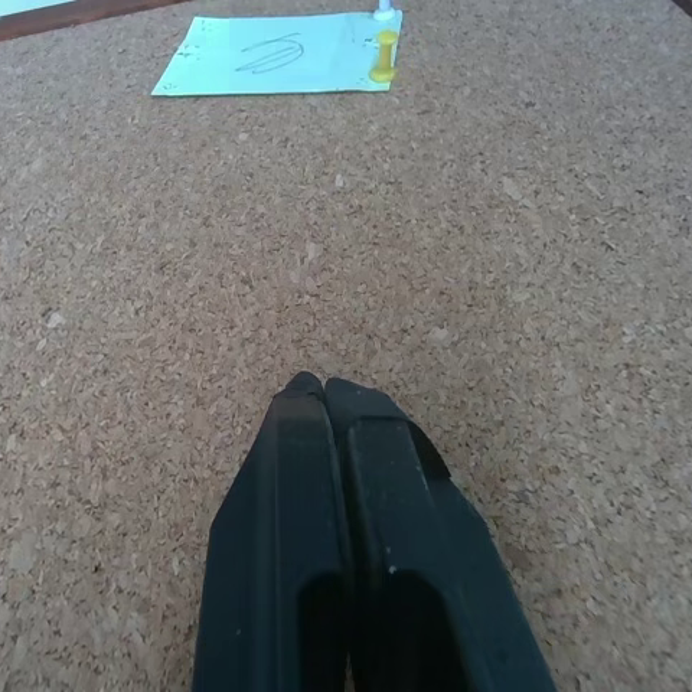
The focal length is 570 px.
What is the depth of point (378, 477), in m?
0.069
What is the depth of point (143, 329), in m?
0.124
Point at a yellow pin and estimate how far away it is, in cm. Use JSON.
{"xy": [384, 62], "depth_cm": 17.1}
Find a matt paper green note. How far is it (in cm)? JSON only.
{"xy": [278, 54], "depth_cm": 18.4}
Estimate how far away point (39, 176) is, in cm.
16.5
